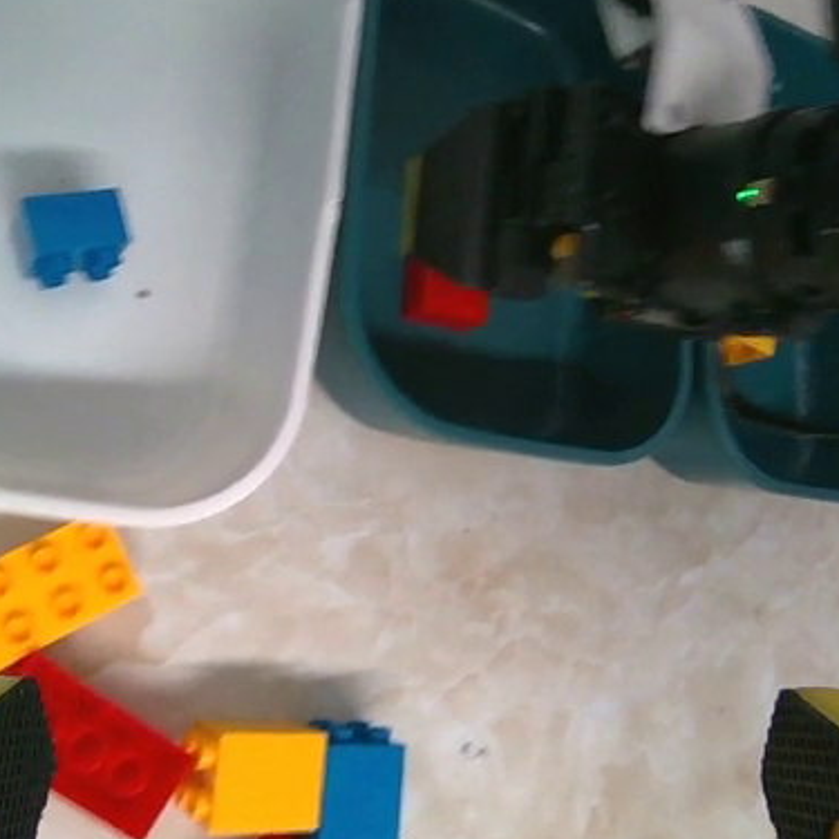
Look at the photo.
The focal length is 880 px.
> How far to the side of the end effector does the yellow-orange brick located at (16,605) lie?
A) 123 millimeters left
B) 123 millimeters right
A)
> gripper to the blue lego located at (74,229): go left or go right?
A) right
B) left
B)
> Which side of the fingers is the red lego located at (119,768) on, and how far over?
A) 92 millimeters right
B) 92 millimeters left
B)
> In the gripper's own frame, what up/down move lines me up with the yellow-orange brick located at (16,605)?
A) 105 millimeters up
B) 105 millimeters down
B)
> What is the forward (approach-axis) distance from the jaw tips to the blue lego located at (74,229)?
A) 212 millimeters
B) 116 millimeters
A)
